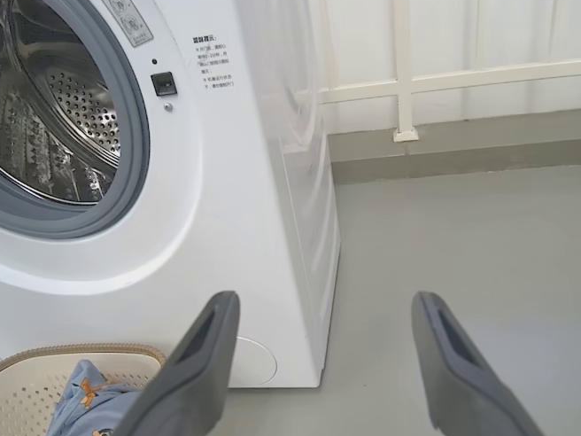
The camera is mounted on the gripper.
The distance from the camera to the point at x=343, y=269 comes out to 34.3 in.
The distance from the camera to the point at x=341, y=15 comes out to 44.2 in.
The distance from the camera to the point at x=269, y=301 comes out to 20.6 in.
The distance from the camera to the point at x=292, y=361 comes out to 22.5 in.
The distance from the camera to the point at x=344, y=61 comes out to 46.3 in.
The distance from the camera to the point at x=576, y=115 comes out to 45.6 in.
